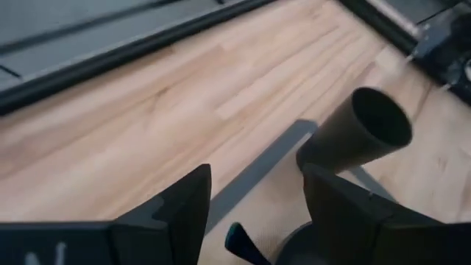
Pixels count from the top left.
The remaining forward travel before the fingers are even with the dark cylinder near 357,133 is 12.6 centimetres.
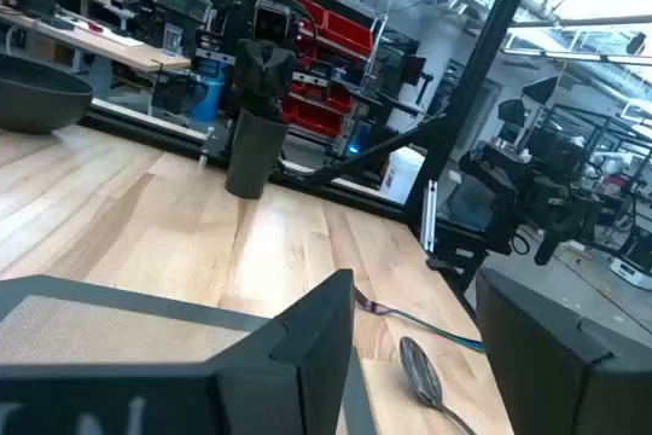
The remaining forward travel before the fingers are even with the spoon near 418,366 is 20.8 centimetres.
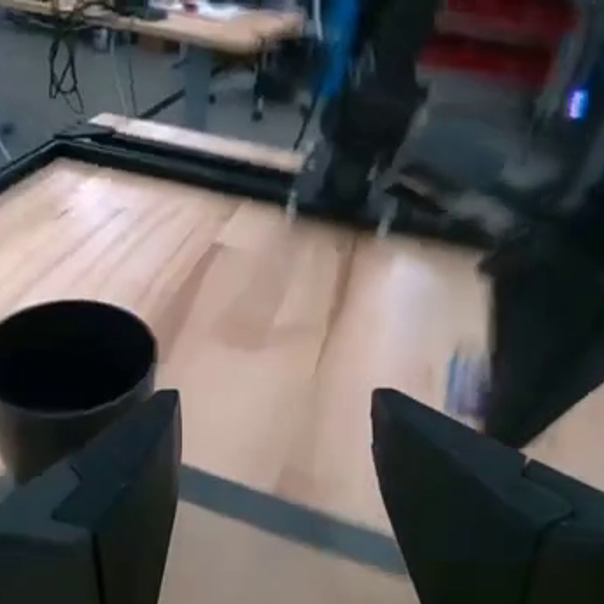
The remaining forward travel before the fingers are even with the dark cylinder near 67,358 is 16.0 centimetres.
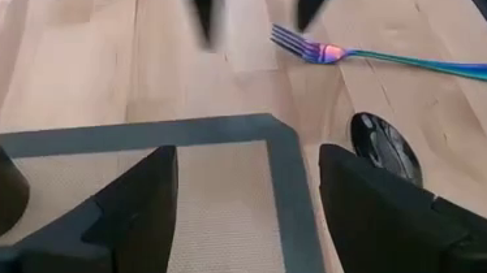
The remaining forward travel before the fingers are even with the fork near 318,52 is 27.3 centimetres.
